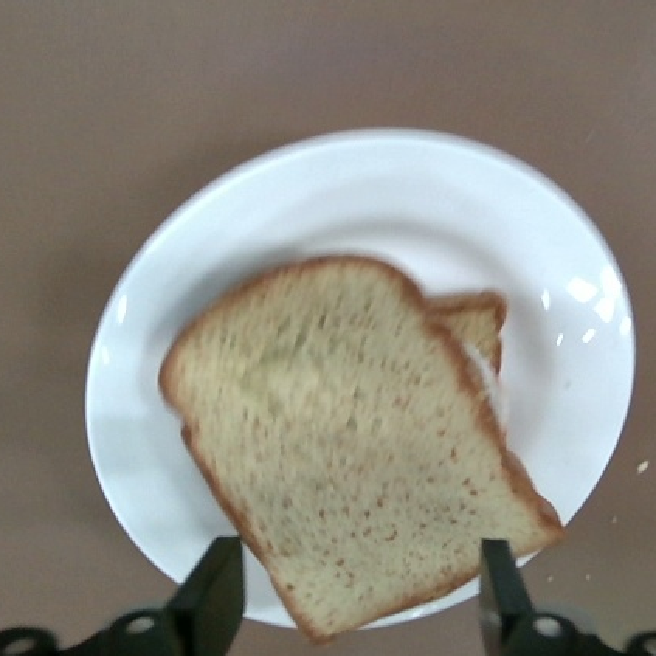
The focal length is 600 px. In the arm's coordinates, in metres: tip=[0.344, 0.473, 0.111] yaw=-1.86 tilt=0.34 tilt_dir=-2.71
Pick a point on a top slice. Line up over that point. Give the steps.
Top slice: at (357, 456)
Spot straight below the gripper: (335, 454)
Gap right in the image ~ 0.008 m
Gap up in the image ~ -0.001 m
Image right, in the arm's axes = (cos(yaw), sin(yaw)) = (cos(-1.86), sin(-1.86)) = (-0.285, -0.958)
Image up, in the arm's axes = (-sin(yaw), cos(yaw)) = (0.958, -0.285)
Move = gap right * image right + gap up * image up = 0.008 * (-0.285, -0.958) + (-0.001) * (0.958, -0.285) = (-0.003, -0.007) m
New position = tip + move = (0.344, 0.473) + (-0.003, -0.007) = (0.341, 0.466) m
Length of the move = sqrt((-0.003)**2 + (-0.007)**2) = 0.008 m
Lined up before the move (within 0.02 m)? 0.008 < 0.02, so yes
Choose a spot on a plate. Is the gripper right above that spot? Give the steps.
Plate: at (372, 194)
Spot straight below the gripper: (335, 454)
Gap right in the image ~ 0.022 m
Gap up in the image ~ 0.089 m
Image right, in the arm's axes = (cos(yaw), sin(yaw)) = (cos(-1.86), sin(-1.86)) = (-0.285, -0.958)
Image up, in the arm's axes = (-sin(yaw), cos(yaw)) = (0.958, -0.285)
Move = gap right * image right + gap up * image up = 0.022 * (-0.285, -0.958) + 0.089 * (0.958, -0.285) = (0.079, -0.046) m
New position = tip + move = (0.344, 0.473) + (0.079, -0.046) = (0.423, 0.427) m
Length of the move = sqrt(0.079**2 + (-0.046)**2) = 0.091 m
Lined up (within 0.02 m)? 0.091 >= 0.02, so no
